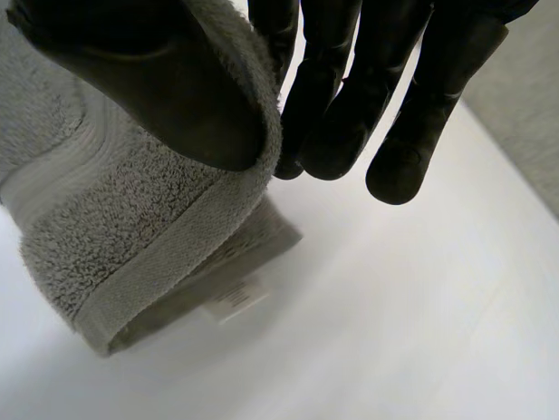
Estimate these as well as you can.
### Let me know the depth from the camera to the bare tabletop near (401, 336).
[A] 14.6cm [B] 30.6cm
B

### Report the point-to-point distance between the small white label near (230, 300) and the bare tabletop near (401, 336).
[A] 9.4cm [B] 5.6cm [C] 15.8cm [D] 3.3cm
C

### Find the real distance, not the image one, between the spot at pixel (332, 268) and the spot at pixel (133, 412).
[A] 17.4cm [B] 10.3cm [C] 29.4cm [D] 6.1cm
A

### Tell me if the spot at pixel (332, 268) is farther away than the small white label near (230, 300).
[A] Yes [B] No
A

